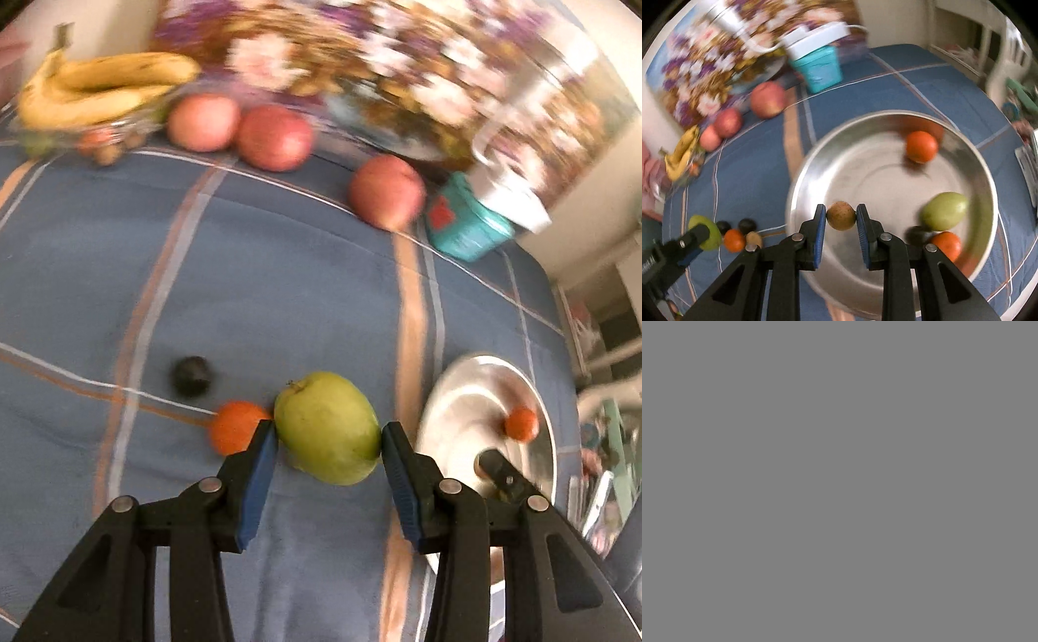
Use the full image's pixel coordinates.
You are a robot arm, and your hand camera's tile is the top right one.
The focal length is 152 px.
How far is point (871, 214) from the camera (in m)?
0.157
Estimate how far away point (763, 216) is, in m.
0.185
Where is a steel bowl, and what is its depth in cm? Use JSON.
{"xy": [800, 172], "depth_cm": 16.3}
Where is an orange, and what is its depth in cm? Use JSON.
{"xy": [921, 147], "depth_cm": 14.1}
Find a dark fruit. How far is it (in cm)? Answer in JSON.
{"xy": [913, 233], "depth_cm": 12.1}
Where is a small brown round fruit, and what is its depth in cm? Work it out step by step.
Location: (841, 215)
Endpoints: (829, 225), (852, 207)
Apparent size = sqrt((852 - 829)^2 + (225 - 207)^2) = 29 px
Actual size ≈ 2.3 cm
Distance = focal length * actual size / apparent size = 152 * 2.3 / 29 = 12.1 cm
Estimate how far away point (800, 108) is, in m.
0.256
